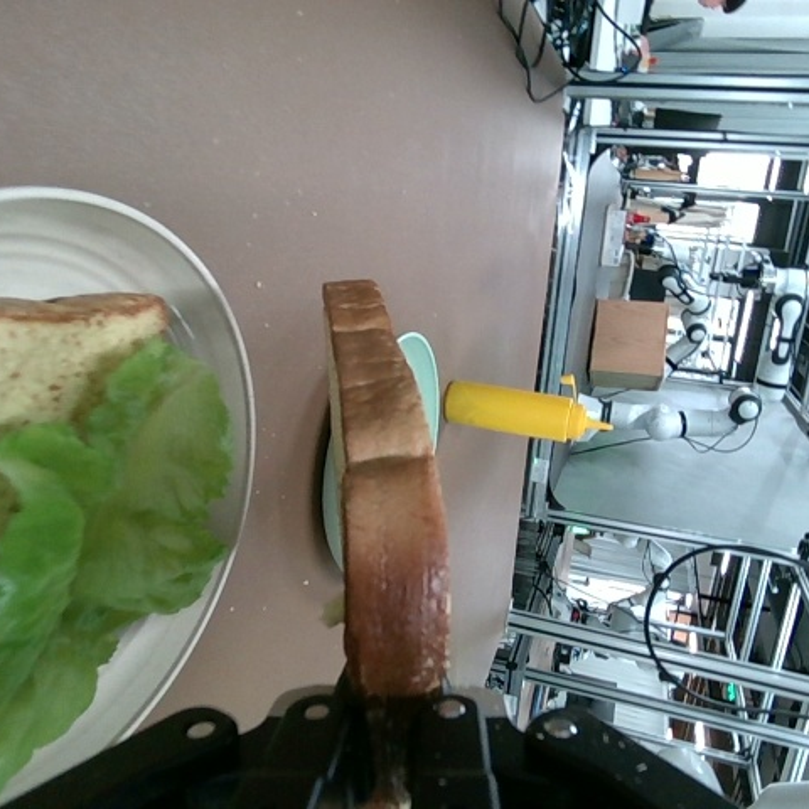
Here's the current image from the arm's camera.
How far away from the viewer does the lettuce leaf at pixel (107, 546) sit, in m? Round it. Roughly 0.21 m
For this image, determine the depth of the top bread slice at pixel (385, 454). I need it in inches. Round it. Roughly 5 in
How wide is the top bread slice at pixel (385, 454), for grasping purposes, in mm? Roughly 19 mm
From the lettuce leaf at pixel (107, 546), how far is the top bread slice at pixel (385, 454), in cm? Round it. Roughly 13 cm
